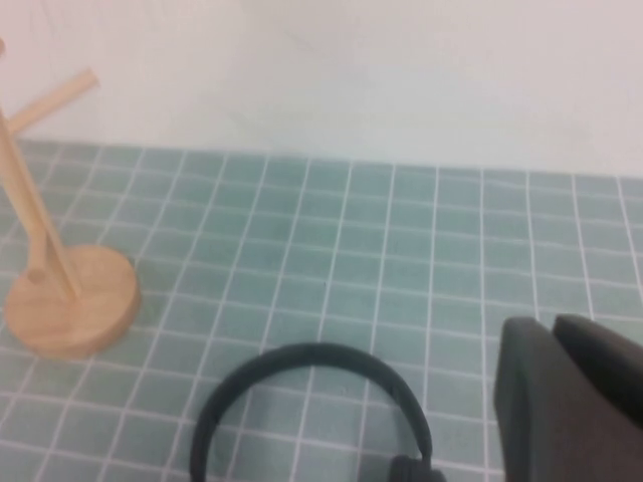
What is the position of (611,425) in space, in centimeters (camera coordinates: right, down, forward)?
(3.8, 2.3, 7.9)

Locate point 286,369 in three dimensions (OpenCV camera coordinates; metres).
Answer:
(-0.019, 0.088, 0.441)

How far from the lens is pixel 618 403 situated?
0.08 m

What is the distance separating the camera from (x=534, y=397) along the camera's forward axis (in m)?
0.09

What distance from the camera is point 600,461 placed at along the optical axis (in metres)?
0.07

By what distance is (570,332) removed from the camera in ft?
0.35

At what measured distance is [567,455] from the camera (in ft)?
0.23

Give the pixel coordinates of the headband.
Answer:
[301,357]

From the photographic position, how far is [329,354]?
445mm

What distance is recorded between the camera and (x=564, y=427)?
0.253 feet

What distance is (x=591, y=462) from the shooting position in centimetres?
6.9
